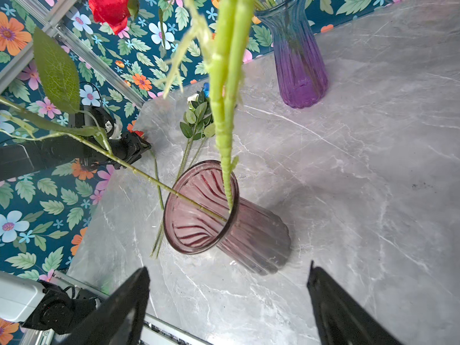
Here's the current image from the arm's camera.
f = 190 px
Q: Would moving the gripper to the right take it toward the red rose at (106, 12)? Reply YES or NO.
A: NO
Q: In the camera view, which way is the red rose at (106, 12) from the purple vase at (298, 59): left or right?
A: left
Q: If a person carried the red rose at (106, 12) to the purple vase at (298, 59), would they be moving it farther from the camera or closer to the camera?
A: farther
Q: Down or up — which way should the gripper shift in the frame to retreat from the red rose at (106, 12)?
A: down
